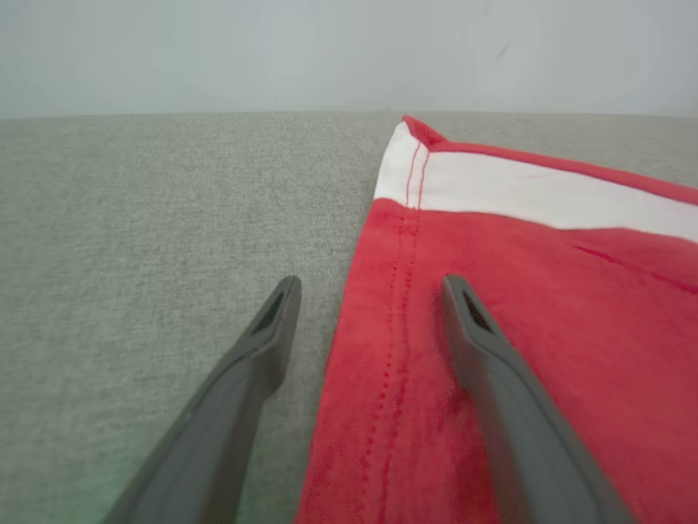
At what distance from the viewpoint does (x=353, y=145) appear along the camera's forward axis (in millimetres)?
173

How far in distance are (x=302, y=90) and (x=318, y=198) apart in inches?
10.09

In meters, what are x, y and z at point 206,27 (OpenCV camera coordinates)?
(-0.119, -0.195, 0.300)

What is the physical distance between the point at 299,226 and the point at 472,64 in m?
0.336

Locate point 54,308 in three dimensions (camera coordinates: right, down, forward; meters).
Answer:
(-0.078, 0.012, 0.094)

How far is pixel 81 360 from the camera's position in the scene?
0.277 ft

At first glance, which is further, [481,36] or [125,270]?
[481,36]

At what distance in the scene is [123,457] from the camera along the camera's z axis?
7.2 cm

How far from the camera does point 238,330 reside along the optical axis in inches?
3.64

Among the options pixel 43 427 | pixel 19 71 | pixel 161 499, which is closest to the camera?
pixel 161 499

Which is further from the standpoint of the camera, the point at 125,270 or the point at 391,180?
the point at 391,180

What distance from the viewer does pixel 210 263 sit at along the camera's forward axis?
108 millimetres

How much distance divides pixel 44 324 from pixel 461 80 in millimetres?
399

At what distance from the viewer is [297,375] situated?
90 mm

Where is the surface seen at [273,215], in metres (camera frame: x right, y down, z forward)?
(-0.027, -0.017, 0.128)

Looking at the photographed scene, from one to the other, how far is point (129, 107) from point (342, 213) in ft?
0.993

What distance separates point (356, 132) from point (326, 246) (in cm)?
8.8

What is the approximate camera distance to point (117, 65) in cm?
30.6

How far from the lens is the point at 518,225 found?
13.4cm

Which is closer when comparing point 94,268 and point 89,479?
point 89,479

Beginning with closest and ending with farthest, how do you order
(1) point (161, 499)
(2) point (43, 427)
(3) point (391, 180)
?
(1) point (161, 499) < (2) point (43, 427) < (3) point (391, 180)

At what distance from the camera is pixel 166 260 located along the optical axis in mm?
108
